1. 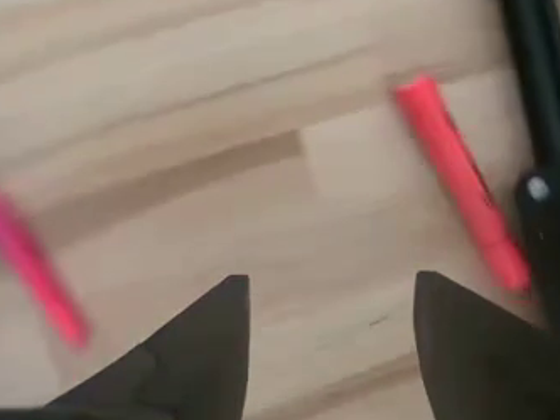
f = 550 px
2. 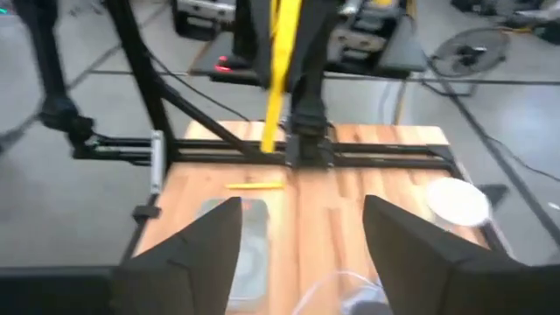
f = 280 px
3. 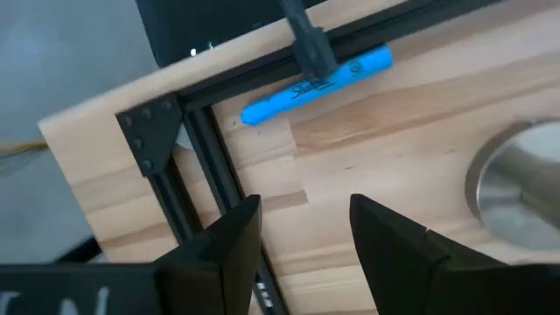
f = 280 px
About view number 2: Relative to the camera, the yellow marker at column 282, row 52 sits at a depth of 18.9 centimetres.
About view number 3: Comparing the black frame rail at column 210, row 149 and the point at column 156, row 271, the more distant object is the black frame rail at column 210, row 149.
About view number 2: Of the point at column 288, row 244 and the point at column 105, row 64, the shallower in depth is the point at column 288, row 244.
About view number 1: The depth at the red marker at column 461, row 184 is 27.5 centimetres.
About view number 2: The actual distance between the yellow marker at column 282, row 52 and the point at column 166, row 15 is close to 473.0 centimetres.
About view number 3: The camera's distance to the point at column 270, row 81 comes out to 21.3 centimetres.
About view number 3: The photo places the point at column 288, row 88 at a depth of 21.4 centimetres.
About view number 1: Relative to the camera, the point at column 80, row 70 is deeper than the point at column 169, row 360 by 19.5 centimetres.
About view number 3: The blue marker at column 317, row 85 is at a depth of 20.5 centimetres.
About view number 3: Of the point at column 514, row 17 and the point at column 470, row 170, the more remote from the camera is the point at column 470, row 170.
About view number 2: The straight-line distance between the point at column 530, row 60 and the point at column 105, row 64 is 468.2 centimetres.
